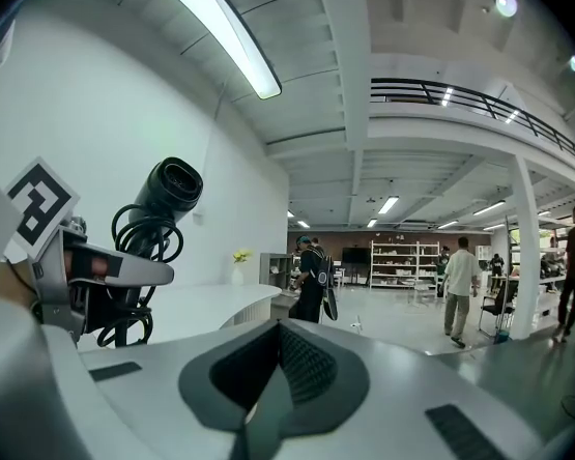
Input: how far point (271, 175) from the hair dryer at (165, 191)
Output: 7.6 ft.
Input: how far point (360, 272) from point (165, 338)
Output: 15.9 ft.
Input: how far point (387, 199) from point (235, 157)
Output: 9.6 ft.
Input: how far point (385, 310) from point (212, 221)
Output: 12.6 ft.
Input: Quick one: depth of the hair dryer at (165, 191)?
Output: 0.5 ft.
